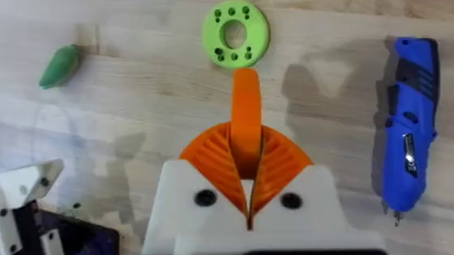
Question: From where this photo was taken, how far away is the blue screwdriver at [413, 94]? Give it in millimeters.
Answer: about 329 mm

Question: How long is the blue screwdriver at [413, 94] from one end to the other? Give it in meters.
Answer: about 0.200 m

